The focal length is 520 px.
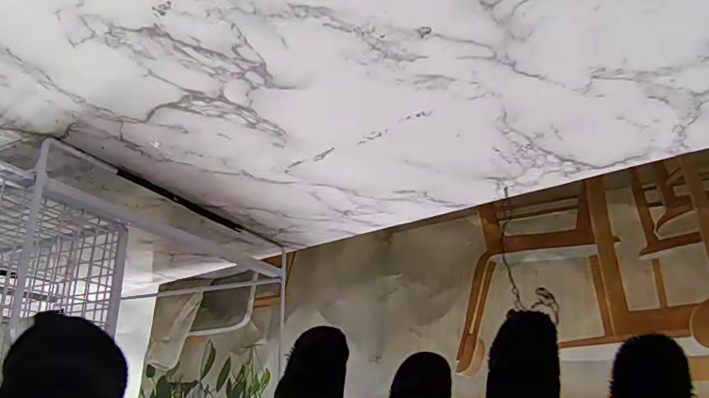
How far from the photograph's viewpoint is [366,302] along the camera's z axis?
715 millimetres

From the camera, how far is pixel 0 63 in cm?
26.3

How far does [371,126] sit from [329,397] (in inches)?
8.28

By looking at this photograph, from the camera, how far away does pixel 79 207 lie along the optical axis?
0.350 meters

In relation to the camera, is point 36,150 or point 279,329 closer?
point 36,150

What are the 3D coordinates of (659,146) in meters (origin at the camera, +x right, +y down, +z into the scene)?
(0.194, -0.033, 0.326)

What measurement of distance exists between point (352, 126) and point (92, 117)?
0.148m

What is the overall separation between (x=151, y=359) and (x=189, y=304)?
139 millimetres

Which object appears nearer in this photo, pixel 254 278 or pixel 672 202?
pixel 672 202

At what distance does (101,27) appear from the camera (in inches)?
9.40

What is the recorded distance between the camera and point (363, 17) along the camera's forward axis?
0.230 m

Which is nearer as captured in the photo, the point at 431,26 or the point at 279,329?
the point at 431,26

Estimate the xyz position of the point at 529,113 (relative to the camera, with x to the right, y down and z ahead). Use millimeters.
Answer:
(99, -47, 295)

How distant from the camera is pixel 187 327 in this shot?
98.4 cm

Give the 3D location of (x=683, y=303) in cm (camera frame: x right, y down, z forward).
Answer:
(32.0, 10.1, 47.6)

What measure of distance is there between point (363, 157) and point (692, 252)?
37.0cm

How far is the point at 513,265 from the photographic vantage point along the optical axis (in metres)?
0.605

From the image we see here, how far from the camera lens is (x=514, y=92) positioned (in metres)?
0.276

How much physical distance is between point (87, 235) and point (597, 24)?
1.218 ft

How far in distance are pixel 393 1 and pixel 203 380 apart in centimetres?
82.9

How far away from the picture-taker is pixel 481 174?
0.365 meters

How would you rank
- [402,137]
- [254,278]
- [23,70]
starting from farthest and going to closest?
[254,278], [402,137], [23,70]

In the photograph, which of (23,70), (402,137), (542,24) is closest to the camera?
(542,24)
